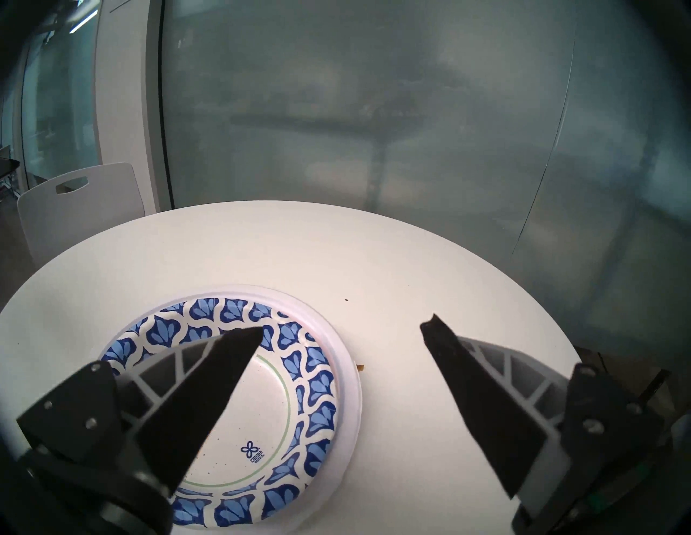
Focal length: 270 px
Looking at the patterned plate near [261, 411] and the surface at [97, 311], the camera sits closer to the patterned plate near [261, 411].
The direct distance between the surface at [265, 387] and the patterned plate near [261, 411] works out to 2.3 centimetres.
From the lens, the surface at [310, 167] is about 84.2 centimetres away.
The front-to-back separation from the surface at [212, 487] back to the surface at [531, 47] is 32.2 centimetres.
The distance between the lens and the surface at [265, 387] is 23.0 centimetres.
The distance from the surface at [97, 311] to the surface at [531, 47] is 97.2 centimetres.
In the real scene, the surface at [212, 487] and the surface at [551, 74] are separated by 90.3 centimetres, point to point.
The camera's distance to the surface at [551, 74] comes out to 48.8 centimetres.
